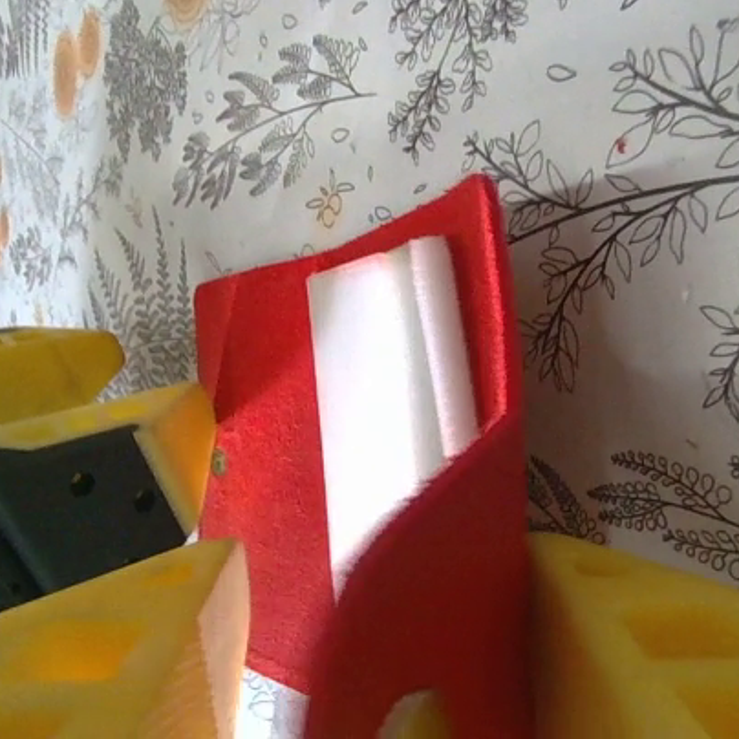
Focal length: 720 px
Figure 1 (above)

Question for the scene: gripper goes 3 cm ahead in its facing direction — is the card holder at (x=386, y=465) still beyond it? Yes.
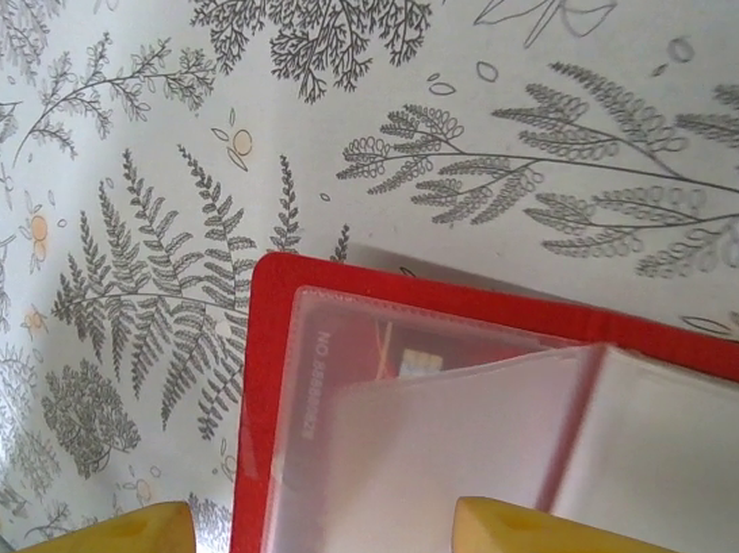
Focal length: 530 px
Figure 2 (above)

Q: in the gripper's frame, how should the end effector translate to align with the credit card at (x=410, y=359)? Right 1.9 cm; up 1.6 cm.
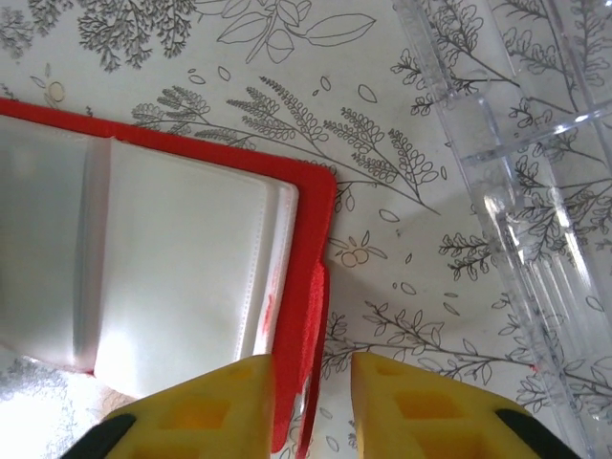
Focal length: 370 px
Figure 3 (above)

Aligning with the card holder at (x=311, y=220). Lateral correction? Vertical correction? Left 0.0 cm; up 2.3 cm.
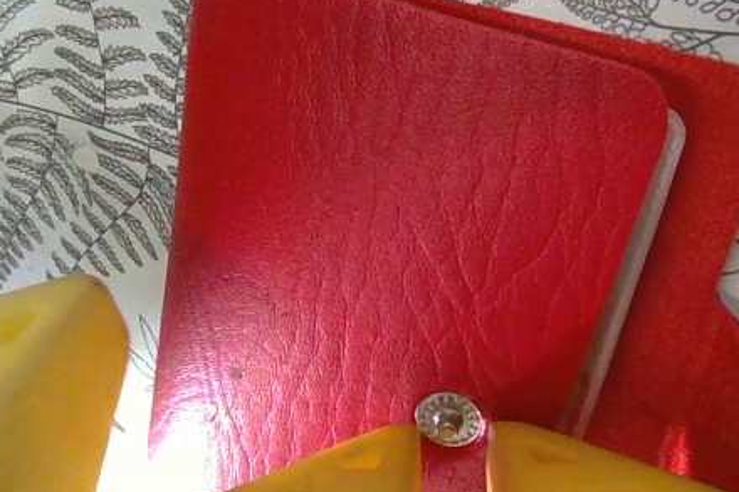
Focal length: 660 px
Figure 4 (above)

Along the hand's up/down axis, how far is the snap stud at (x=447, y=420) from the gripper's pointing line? Up 0.3 cm.
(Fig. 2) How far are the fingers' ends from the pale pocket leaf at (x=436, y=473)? About 3.8 cm.
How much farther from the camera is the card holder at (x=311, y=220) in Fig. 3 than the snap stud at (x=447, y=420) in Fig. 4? 2.5 cm.
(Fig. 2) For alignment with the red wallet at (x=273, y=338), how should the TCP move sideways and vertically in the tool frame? Left 1.1 cm; up 1.8 cm.
